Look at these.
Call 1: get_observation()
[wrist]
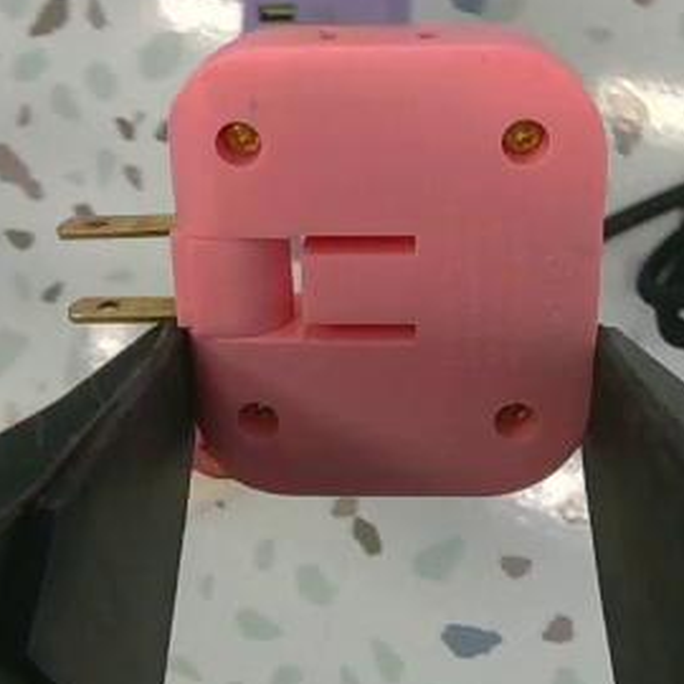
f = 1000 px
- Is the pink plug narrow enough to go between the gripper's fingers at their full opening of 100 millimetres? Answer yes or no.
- Yes.
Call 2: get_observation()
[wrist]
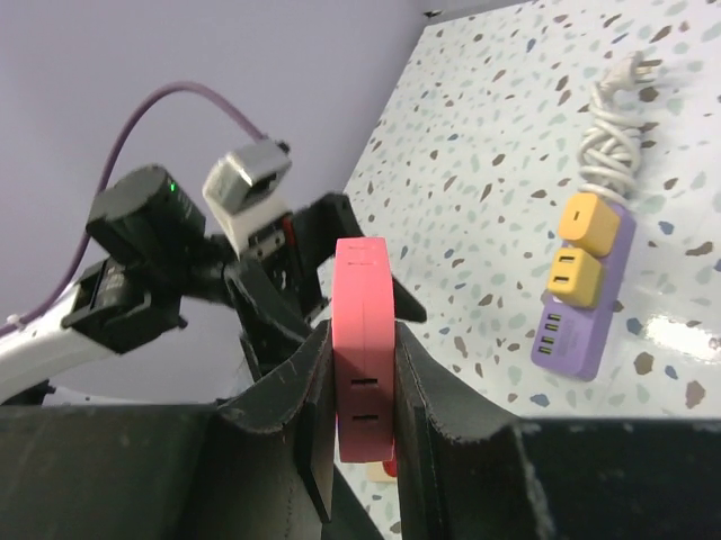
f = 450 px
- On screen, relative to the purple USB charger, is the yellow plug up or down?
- Up.
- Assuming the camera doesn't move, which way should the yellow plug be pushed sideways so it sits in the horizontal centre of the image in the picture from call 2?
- Left.
